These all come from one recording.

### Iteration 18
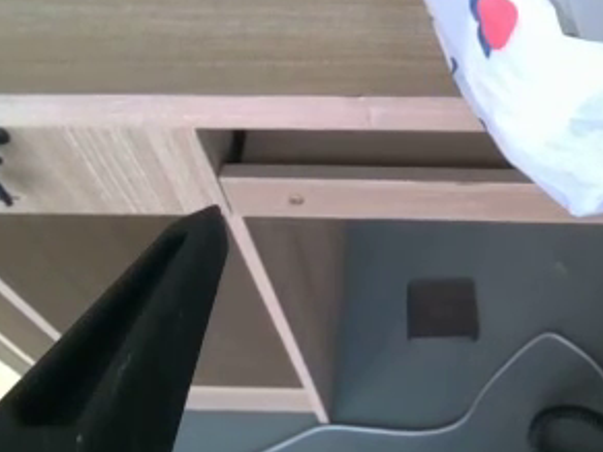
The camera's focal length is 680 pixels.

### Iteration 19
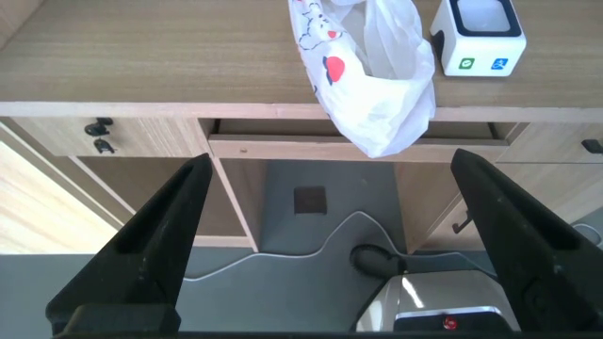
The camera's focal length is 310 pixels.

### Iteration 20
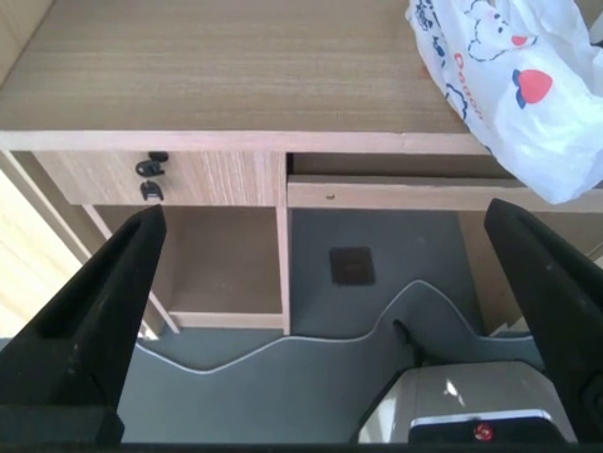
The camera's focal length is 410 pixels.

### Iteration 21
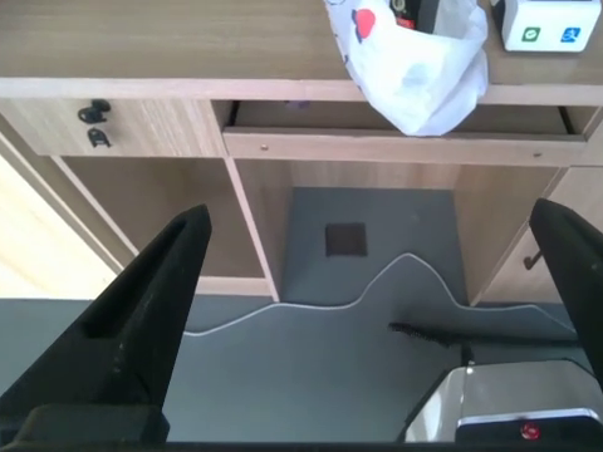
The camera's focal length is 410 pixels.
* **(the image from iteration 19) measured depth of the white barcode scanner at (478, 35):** 43.9 centimetres.
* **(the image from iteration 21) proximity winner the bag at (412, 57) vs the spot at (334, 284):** The bag at (412, 57).
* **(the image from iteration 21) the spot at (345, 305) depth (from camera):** 113.7 centimetres.
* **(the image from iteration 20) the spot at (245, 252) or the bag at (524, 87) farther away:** The spot at (245, 252).
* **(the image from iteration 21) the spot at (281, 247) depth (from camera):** 115.1 centimetres.
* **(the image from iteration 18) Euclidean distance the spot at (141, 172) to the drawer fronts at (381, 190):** 18.6 centimetres.
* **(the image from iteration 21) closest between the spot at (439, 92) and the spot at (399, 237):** The spot at (439, 92).
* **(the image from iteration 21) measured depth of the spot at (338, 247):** 123.4 centimetres.
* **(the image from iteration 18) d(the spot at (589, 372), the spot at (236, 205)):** 74.1 centimetres.
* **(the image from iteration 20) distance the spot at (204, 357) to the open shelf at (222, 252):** 26.5 centimetres.
